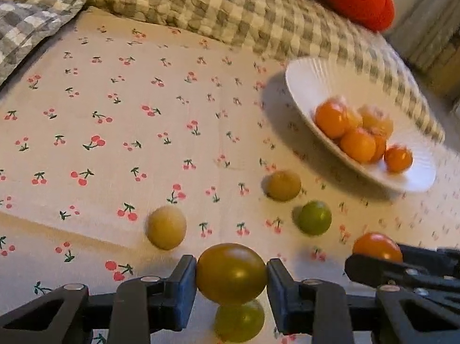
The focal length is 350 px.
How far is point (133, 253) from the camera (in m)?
0.217
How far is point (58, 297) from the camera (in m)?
0.087
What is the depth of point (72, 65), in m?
0.302
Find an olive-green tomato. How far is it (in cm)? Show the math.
Pixel: (232, 275)
Opposite edges: (231, 243), (231, 304)
Apparent size = 304 - 243 = 61 px
Actual size ≈ 2.7 cm
Depth = focal length * actual size / apparent size = 350 * 2.7 / 61 = 15.5 cm
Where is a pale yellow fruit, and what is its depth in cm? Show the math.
Pixel: (166, 222)
Opposite edges: (166, 205), (166, 249)
Apparent size = 249 - 205 = 44 px
Actual size ≈ 2.9 cm
Depth = focal length * actual size / apparent size = 350 * 2.9 / 44 = 23.1 cm
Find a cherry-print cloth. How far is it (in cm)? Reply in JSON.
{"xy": [129, 118], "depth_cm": 29.1}
